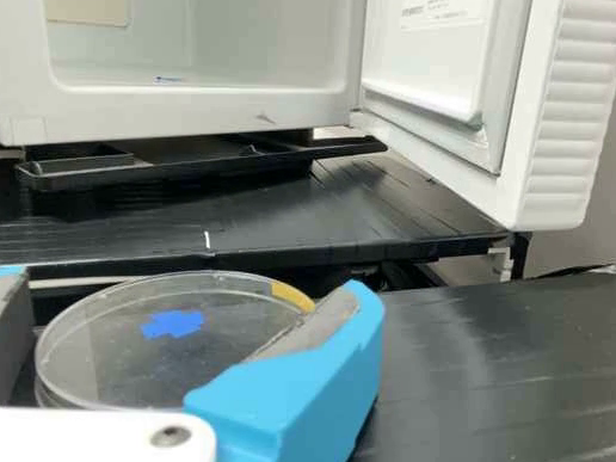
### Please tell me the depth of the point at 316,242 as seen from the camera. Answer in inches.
roughly 12 in

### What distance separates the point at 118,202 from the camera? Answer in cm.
roughly 37 cm

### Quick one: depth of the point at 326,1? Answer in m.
roughly 0.51 m

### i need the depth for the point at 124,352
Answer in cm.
roughly 16 cm

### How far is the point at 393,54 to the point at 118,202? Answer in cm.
roughly 23 cm

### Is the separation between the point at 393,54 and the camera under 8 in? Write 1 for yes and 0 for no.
0

